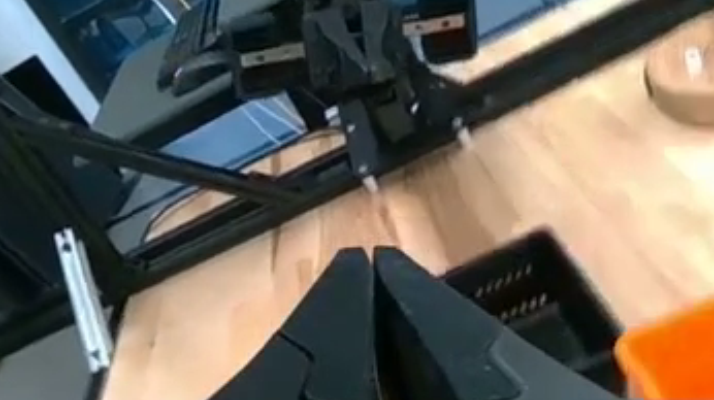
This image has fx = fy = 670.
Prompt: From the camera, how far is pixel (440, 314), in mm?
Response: Estimated at 80 mm.

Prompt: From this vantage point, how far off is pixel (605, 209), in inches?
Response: Approximately 21 in.

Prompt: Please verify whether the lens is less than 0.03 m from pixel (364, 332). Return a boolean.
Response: false

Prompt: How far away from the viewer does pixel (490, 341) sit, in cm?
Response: 7 cm.

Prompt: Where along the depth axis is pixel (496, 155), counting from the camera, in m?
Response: The depth is 0.65 m.

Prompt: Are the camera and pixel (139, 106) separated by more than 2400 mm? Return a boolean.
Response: false

